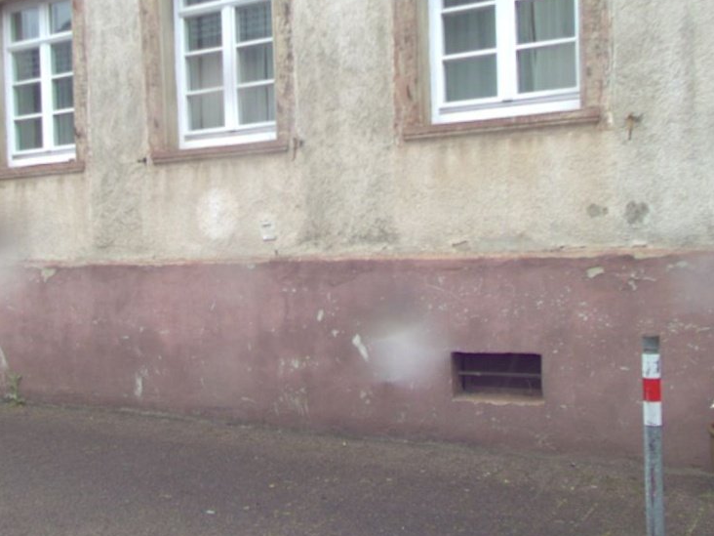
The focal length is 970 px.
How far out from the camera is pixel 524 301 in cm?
606

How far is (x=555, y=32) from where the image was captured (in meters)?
6.62

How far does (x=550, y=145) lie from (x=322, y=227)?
163cm

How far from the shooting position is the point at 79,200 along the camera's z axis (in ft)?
25.5

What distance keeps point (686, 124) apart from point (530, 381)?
1744mm

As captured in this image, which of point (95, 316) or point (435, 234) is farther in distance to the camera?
point (95, 316)

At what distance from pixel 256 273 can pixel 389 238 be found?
105 centimetres

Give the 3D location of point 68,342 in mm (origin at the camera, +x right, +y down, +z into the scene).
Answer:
(-2388, 597, 7829)

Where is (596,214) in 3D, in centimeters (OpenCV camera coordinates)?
(137, -30, 590)

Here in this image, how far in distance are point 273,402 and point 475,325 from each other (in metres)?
1.63

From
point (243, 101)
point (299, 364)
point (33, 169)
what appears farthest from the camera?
point (33, 169)

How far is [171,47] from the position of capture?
7.43 metres

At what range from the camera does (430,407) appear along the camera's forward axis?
6353 mm

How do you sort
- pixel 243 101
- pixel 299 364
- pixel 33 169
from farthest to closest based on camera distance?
pixel 33 169
pixel 243 101
pixel 299 364

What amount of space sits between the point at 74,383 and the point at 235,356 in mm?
1702

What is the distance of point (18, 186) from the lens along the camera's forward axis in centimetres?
812

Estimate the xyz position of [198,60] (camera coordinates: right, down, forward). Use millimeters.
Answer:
(-1303, -1652, 7853)

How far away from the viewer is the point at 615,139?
5.84 m

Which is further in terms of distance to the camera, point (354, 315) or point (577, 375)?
point (354, 315)

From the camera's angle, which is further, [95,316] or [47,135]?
[47,135]

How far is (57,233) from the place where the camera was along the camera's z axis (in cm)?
790

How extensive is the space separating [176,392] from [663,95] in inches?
155

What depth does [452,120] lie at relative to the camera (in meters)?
6.28
